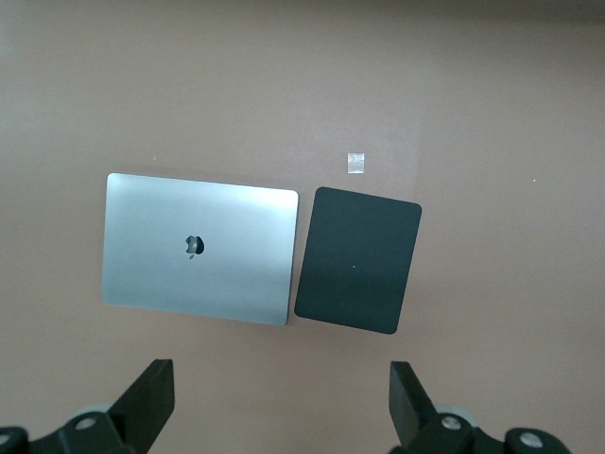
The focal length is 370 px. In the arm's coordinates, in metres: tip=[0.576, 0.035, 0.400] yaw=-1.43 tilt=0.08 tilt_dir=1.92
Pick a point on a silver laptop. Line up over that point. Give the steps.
Silver laptop: pixel (200, 248)
Where the gripper would land: (320, 243)
Error right in the picture ≈ -0.184 m
Error up in the picture ≈ -0.003 m
Picture right, in the arm's axes = (cos(yaw), sin(yaw)) = (cos(-1.43), sin(-1.43)) = (0.140, -0.990)
Picture up, in the arm's axes = (-sin(yaw), cos(yaw)) = (0.990, 0.140)
Move = error right * picture right + error up * picture up = -0.184 * (0.140, -0.990) + (-0.003) * (0.990, 0.140) = (-0.029, 0.182) m
Target = tip + move = (0.576, 0.035) + (-0.029, 0.182) = (0.547, 0.217) m
Distance to move = sqrt((-0.029)^2 + 0.182^2) = 0.184 m
Lined up to begin with (within 0.02 m)? 0.184 >= 0.02, so no
